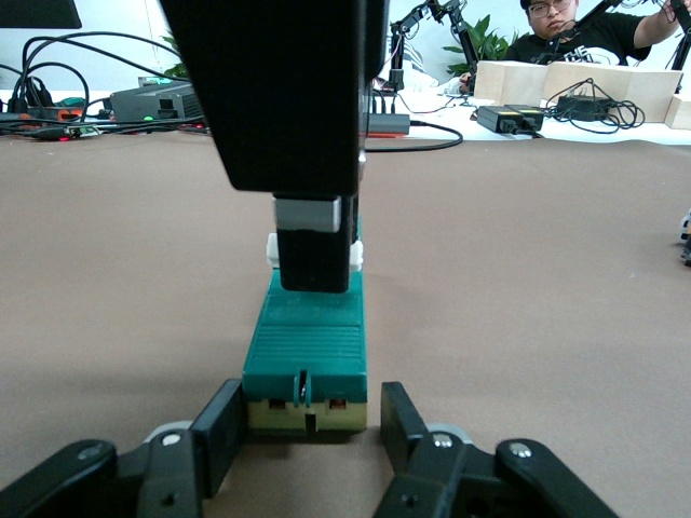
which one closer to camera, pixel x=628, y=317 or pixel x=53, y=150? pixel x=628, y=317
Work out how far pixel x=351, y=465 is from the camera's viewpoint. Answer in millimetres. 141
Find the depth of pixel x=247, y=482. Answer in millimetres. 135
Give me the direct distance from pixel x=628, y=317 to pixel x=170, y=430. Answer in millimetres. 223
Range to pixel x=149, y=206, in millimetres? 360
Along the viewing direction, how far away is pixel x=170, y=430, in millimetres? 103
What's the z-distance of pixel x=544, y=341 from the camera, in millimetres? 199
How far is pixel x=247, y=482 from pixel x=544, y=341, in millimetres? 146
